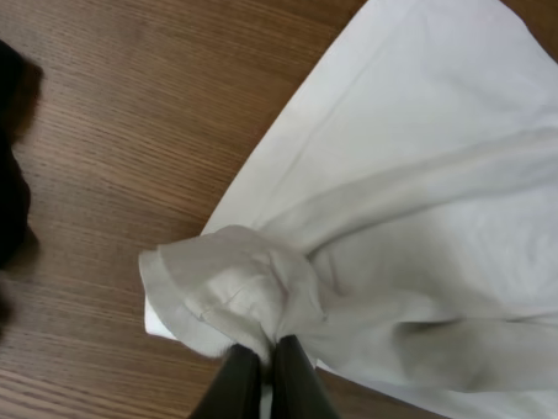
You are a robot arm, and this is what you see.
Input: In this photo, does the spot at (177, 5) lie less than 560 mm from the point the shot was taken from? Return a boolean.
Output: True
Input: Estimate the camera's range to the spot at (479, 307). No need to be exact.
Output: Roughly 276 mm.
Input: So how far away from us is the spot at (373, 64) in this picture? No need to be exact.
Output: Roughly 258 mm.
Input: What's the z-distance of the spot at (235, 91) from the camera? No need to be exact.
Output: Roughly 245 mm.
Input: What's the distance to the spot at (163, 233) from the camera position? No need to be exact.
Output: Roughly 242 mm.
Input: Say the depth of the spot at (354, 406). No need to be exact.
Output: Roughly 270 mm.
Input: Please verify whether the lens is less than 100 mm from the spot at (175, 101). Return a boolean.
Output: False
